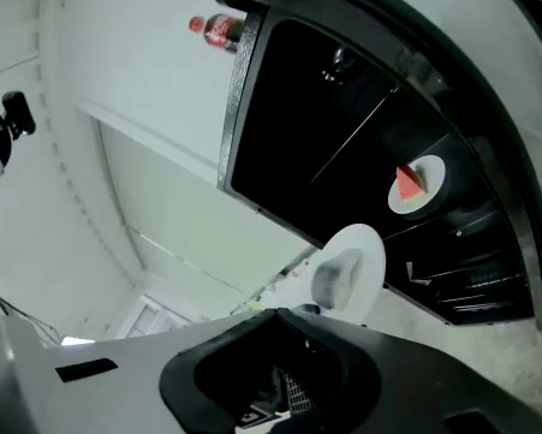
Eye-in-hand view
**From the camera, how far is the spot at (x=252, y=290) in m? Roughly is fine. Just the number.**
2.1

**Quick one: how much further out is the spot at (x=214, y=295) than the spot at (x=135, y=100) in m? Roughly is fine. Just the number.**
2.1

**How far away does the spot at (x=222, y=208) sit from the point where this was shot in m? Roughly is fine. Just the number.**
1.3

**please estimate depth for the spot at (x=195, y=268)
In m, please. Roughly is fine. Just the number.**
2.3

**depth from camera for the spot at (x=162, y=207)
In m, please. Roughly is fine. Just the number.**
1.6

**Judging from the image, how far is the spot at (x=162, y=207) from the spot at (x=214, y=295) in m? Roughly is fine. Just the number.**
1.8

